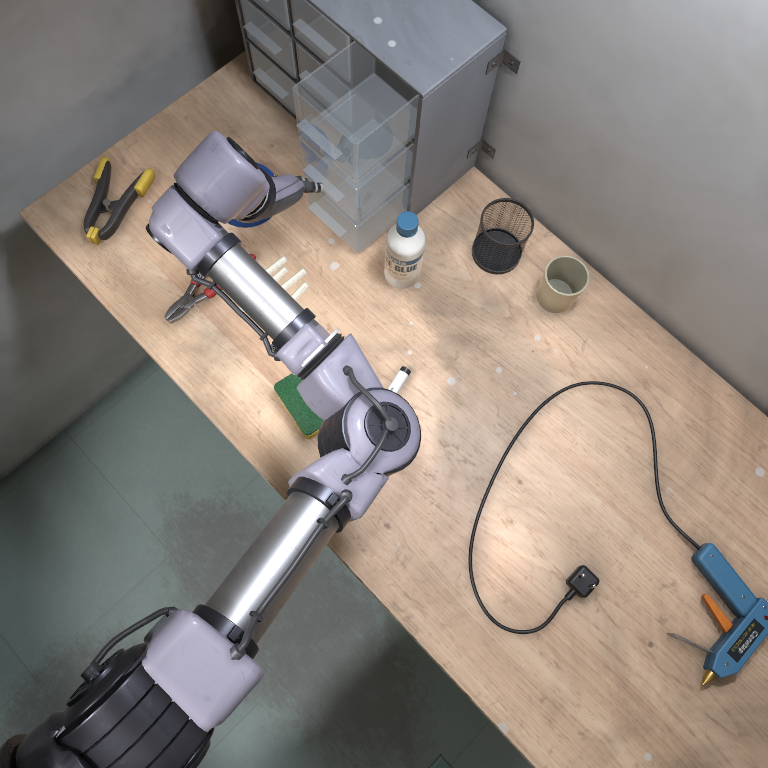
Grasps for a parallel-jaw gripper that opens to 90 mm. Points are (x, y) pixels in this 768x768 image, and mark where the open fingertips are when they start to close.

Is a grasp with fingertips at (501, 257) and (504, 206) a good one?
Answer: Yes

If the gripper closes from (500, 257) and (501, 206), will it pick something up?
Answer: Yes

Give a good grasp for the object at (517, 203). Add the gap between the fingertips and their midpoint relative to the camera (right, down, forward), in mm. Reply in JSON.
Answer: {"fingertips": [[476, 222], [531, 241]], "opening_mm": 90, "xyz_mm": [187, -237, 1088]}

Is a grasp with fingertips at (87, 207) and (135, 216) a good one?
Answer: Yes

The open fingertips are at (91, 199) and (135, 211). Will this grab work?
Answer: Yes

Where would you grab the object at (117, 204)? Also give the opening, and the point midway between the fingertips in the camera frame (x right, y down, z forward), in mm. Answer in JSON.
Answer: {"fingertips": [[89, 180], [118, 193]], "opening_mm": 56, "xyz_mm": [-468, -330, 1167]}

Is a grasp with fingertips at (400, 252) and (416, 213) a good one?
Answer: Yes

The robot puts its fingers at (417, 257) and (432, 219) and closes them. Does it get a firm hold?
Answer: No

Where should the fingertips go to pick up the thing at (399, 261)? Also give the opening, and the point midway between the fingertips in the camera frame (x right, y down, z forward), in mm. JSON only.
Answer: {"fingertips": [[378, 231], [432, 241]], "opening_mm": 80, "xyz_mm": [31, -214, 1009]}

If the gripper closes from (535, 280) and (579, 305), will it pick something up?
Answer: Yes

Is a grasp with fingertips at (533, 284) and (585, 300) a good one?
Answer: Yes

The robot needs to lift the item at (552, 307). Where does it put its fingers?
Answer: [[536, 270], [587, 298]]

